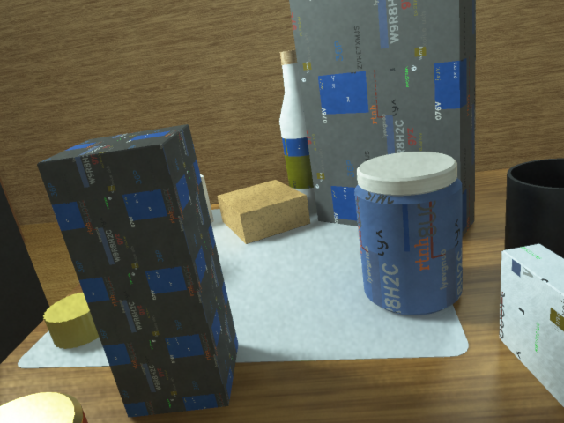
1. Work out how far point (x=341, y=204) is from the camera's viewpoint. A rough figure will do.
Approximately 576 mm
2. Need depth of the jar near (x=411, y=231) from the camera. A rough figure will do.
Approximately 343 mm
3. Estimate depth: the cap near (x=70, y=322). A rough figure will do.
Approximately 402 mm
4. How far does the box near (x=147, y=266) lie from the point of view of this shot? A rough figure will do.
Approximately 271 mm
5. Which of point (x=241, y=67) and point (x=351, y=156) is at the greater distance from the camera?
Point (x=241, y=67)
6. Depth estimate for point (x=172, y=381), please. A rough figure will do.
Approximately 303 mm
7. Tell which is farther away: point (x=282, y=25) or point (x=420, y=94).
Point (x=282, y=25)
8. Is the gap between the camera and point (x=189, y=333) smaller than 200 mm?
Nope
